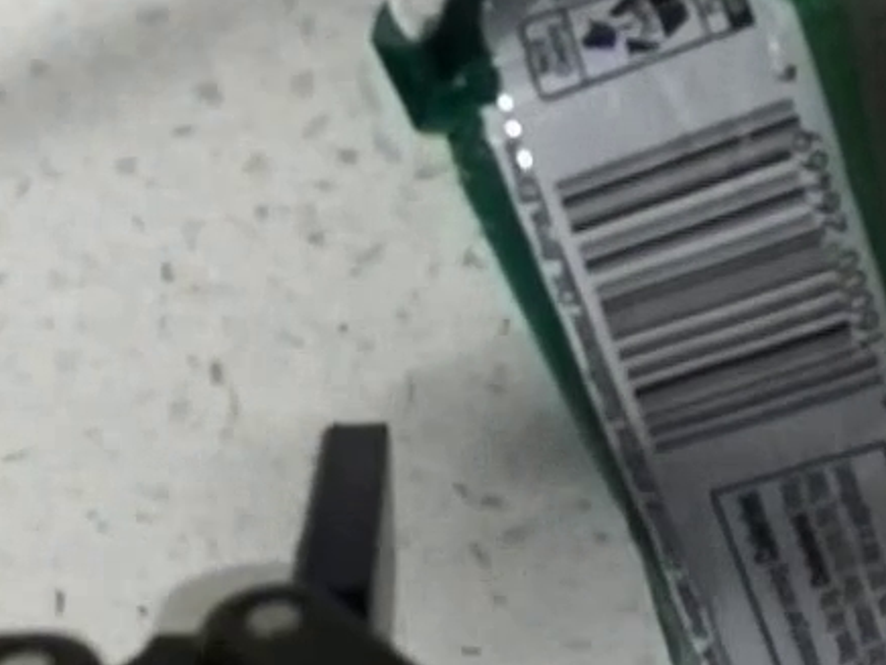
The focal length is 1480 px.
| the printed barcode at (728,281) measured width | 2.5 centimeters |
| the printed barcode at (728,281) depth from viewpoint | 15.0 centimeters |
